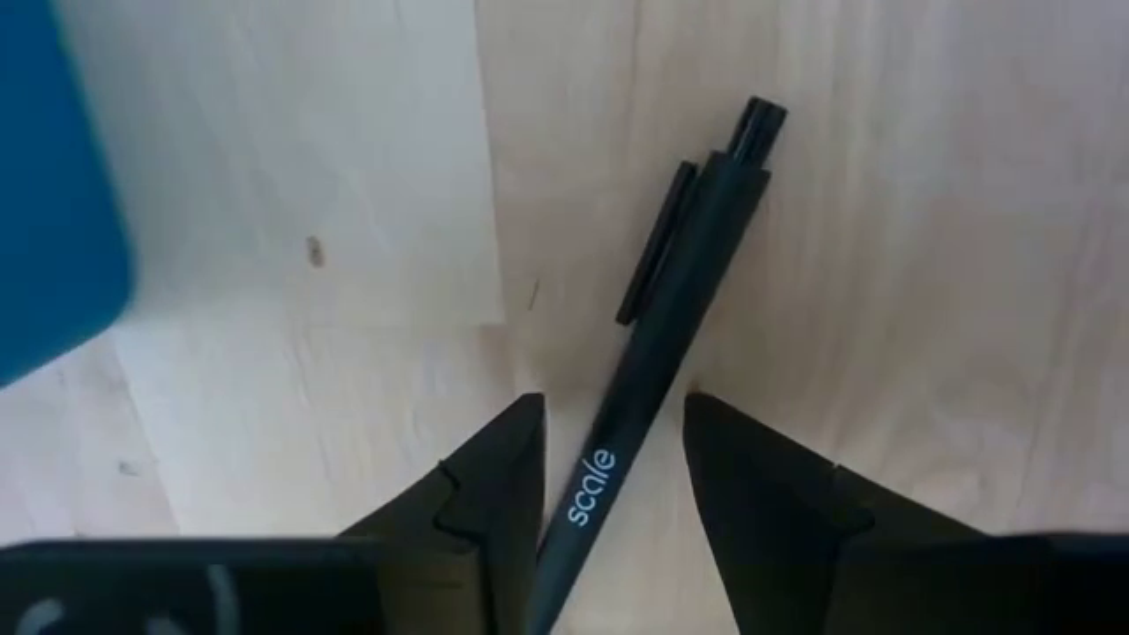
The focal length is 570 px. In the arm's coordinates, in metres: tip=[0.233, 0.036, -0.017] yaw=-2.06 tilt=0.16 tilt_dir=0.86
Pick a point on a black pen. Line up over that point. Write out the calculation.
Black pen: pixel (662, 336)
Where the gripper would land: (621, 421)
Offset right in the image ≈ 0.007 m
Offset up in the image ≈ 0.019 m
Image right, in the arm's axes = (cos(yaw), sin(yaw)) = (cos(-2.06), sin(-2.06)) = (-0.470, -0.883)
Image up, in the arm's axes = (-sin(yaw), cos(yaw)) = (0.883, -0.470)
Move = offset right × image right + offset up × image up = 0.007 × (-0.470, -0.883) + 0.019 × (0.883, -0.470) = (0.013, -0.015) m
Goal = tip + move = (0.233, 0.036) + (0.013, -0.015) = (0.246, 0.021) m
Distance to move = √(0.013² + (-0.015)²) = 0.01985 m
Already lined up (within 0.02 m)? 0.01985 < 0.02, so yes
